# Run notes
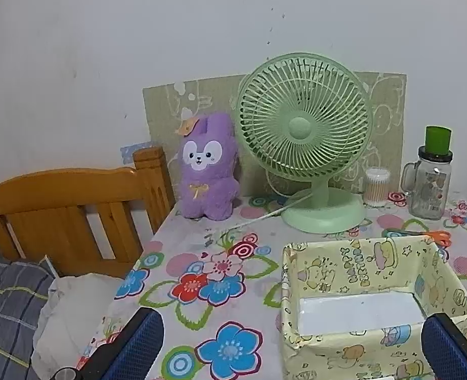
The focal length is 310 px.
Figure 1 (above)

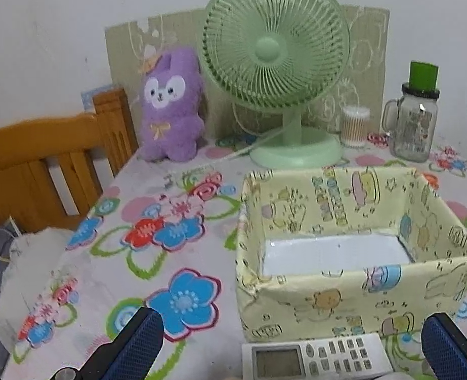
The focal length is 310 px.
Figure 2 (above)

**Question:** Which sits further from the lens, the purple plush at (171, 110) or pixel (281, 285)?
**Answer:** The more distant is the purple plush at (171, 110).

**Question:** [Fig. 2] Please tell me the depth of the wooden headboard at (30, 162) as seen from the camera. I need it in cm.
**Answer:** Estimated at 73.1 centimeters.

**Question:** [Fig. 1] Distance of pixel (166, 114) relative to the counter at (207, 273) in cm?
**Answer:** 39.3 centimeters or so.

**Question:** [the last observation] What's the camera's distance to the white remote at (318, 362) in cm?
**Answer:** Maybe 21.1 centimeters.

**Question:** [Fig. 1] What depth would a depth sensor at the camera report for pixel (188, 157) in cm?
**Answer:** I'd estimate 65.6 centimeters.

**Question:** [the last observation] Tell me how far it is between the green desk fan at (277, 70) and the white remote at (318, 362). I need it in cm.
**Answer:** Looks like 35.1 centimeters.

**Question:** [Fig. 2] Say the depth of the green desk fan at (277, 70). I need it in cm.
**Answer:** Roughly 39.8 centimeters.

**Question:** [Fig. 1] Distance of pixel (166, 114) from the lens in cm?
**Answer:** Around 70.8 centimeters.

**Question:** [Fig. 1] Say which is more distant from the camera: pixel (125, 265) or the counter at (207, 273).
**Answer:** Farther: pixel (125, 265)

